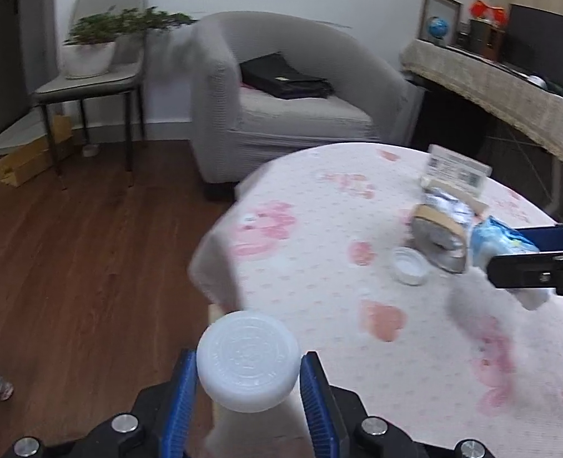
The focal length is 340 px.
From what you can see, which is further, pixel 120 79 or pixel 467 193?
pixel 120 79

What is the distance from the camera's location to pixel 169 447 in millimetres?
66

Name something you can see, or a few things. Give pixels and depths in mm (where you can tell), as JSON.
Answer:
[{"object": "round table", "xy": [556, 404]}, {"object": "small white cap", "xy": [410, 265], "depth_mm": 239}, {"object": "white plastic lid", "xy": [247, 368], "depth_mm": 116}]

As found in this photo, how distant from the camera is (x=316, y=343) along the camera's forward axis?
0.178 metres

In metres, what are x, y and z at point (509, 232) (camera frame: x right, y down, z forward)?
(0.172, -0.004, 0.215)

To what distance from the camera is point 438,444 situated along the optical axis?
135 mm

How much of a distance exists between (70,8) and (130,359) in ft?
5.116

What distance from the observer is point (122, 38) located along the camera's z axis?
117.7 centimetres

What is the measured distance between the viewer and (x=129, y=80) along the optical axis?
1042 mm

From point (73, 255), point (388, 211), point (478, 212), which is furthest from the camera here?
point (73, 255)

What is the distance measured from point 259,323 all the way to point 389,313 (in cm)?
11.0

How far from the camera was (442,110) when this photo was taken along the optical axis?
4.806ft

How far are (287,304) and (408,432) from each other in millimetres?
101

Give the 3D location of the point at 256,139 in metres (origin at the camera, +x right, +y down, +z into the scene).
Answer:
(-0.074, -0.282, 1.051)

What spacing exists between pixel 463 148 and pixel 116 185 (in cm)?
166.6

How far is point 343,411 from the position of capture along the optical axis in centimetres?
8.0

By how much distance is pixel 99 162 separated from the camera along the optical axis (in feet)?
4.584
